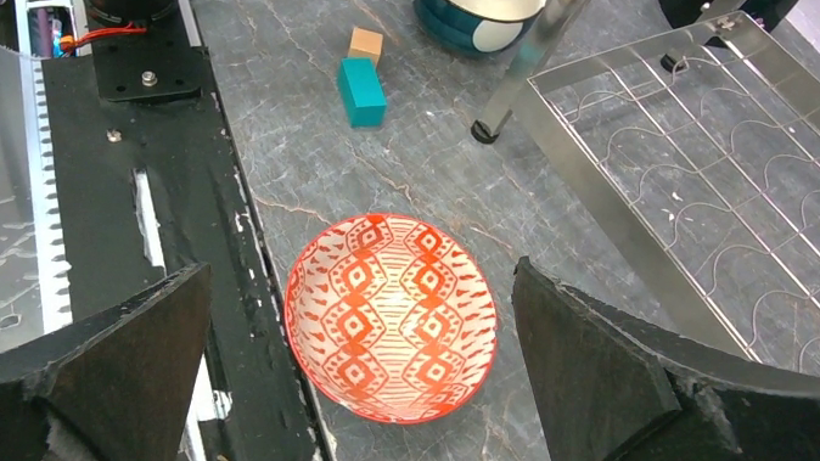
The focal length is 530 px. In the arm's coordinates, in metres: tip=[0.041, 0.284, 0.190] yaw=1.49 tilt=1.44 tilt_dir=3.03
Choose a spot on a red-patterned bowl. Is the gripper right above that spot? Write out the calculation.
Red-patterned bowl: pixel (389, 316)
Spot straight below the gripper: (311, 383)
Error right in the picture ≈ 0.051 m
Error up in the picture ≈ 0.055 m
Picture right, in the arm's axes = (cos(yaw), sin(yaw)) = (cos(1.49), sin(1.49)) = (0.081, 0.997)
Picture up, in the arm's axes = (-sin(yaw), cos(yaw)) = (-0.997, 0.081)
Move = error right × picture right + error up × picture up = 0.051 × (0.081, 0.997) + 0.055 × (-0.997, 0.081) = (-0.051, 0.055) m
New position = tip + move = (0.041, 0.284) + (-0.051, 0.055) = (-0.010, 0.339) m
Distance to move = √((-0.051)² + 0.055²) = 0.075 m
Lined up (within 0.02 m)? 0.075 ≥ 0.02, so no
